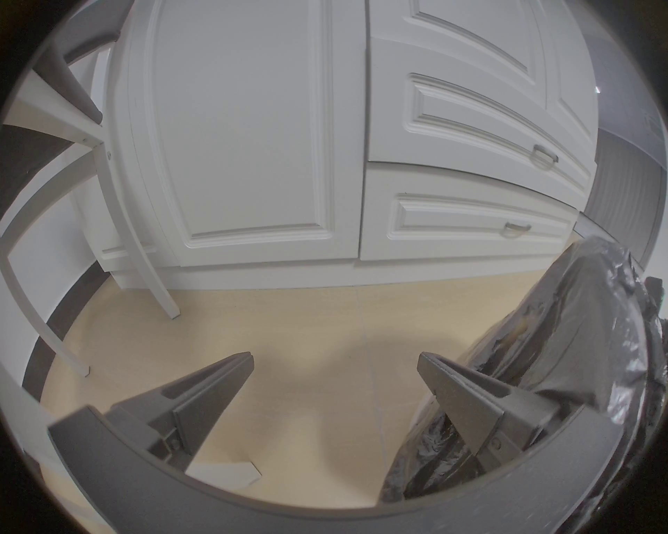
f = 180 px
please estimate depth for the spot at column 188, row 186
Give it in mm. About 240 millimetres
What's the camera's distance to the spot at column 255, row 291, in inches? About 15.8 inches
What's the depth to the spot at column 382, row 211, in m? About 0.294 metres
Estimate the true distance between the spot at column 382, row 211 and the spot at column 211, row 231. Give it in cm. About 31.6 centimetres
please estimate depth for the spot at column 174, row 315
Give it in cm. About 32.6 centimetres
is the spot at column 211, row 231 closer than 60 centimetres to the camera Yes
